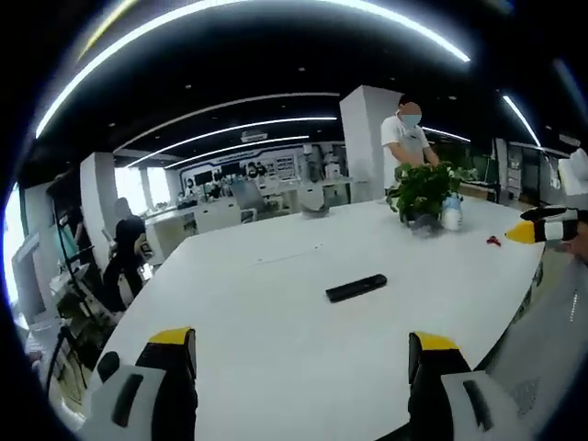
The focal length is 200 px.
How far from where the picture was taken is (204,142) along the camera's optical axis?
4.846 metres

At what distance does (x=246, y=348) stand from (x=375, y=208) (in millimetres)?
1060

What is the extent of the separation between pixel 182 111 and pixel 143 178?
9.219 ft

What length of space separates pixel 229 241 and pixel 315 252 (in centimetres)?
47.5

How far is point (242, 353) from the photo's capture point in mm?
291

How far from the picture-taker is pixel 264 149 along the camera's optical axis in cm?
549.3

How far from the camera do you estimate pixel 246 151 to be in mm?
5384

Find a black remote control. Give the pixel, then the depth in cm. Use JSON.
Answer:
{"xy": [356, 288], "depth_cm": 42.0}

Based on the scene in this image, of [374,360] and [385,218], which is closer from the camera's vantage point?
[374,360]

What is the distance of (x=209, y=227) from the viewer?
260.4 centimetres

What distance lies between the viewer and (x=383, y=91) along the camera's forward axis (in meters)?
2.352

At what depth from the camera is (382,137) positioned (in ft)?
4.475

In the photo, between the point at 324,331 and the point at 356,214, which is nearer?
the point at 324,331

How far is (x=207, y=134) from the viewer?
4.064m

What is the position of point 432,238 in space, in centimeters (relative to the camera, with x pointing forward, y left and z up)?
(61.9, -48.2, -0.8)

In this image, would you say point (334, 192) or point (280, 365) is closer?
point (280, 365)

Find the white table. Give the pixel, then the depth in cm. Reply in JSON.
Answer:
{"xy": [276, 349], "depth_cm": 29.8}

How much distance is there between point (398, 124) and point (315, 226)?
3.840ft

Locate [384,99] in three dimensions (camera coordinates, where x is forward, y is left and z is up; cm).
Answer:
(240.3, -131.2, 224.1)
